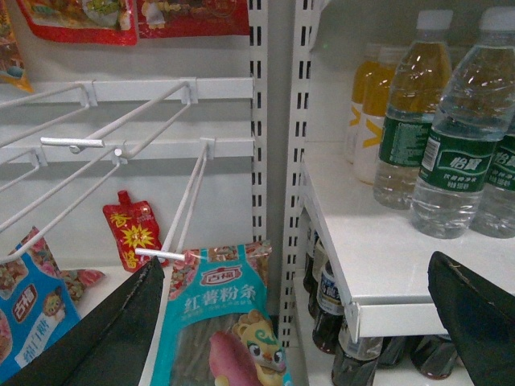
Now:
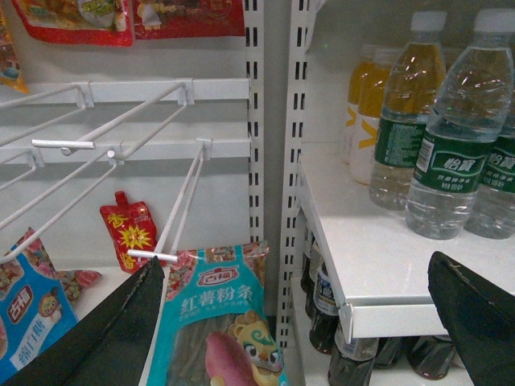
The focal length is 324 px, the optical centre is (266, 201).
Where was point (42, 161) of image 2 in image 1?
[45, 160]
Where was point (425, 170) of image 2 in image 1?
[431, 169]
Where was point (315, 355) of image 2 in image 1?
[318, 354]
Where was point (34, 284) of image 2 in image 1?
[38, 283]
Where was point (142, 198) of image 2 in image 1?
[145, 197]
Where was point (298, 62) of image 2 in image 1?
[301, 61]
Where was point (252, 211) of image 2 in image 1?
[255, 210]
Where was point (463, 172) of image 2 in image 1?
[469, 171]
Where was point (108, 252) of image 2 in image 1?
[111, 252]
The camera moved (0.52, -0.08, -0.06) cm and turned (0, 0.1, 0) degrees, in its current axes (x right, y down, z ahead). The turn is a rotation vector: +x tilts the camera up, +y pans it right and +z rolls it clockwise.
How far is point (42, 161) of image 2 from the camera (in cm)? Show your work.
In image 1: (45, 160)
Lens distortion: small
Corrected for the turn = (45, 160) rotated by (0, -0.1, 0) degrees = (44, 160)
Shift in x = 44 − 42 = 2 px, too small to triangulate
Depth by eye ≈ 51.1 cm
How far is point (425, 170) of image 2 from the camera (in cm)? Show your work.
In image 1: (431, 169)
Lens distortion: small
Corrected for the turn = (431, 169) rotated by (0, -0.1, 0) degrees = (430, 169)
Shift in x = 430 − 425 = 5 px, too small to triangulate
Depth by eye ≈ 33.6 cm
